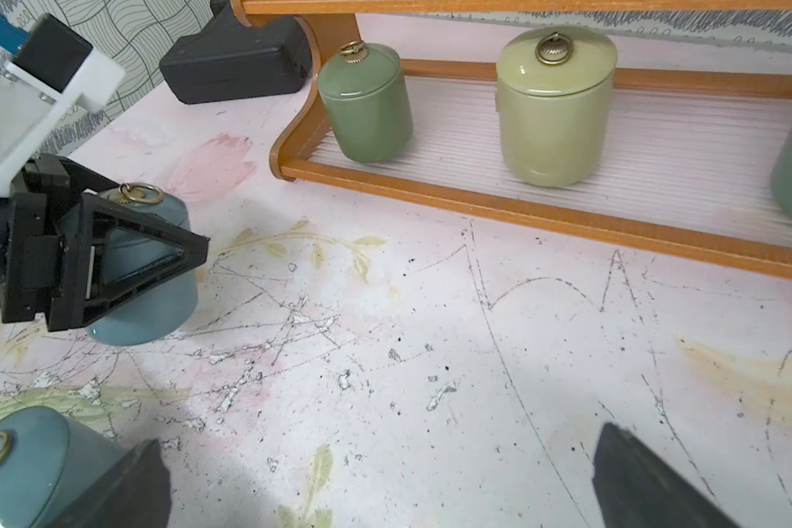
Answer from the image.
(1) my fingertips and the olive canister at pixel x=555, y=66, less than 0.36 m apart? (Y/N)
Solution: Y
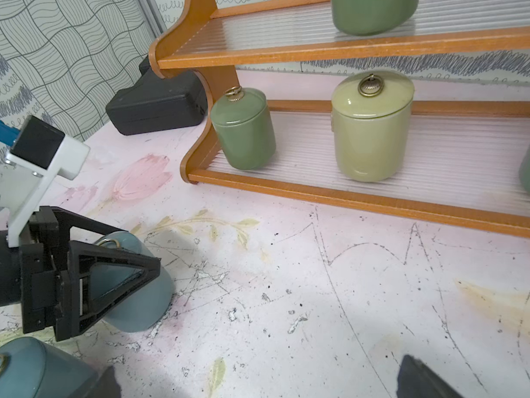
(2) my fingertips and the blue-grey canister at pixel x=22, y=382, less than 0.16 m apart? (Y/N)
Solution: N
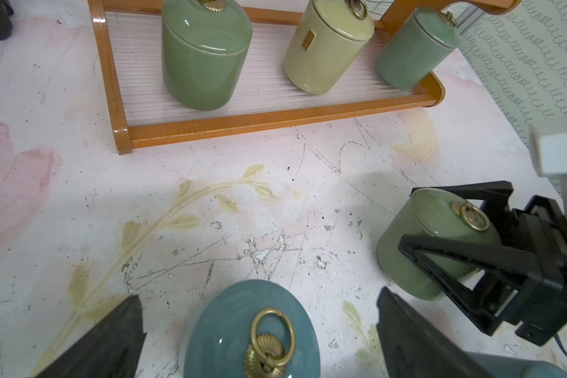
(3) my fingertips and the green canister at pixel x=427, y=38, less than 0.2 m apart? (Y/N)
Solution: N
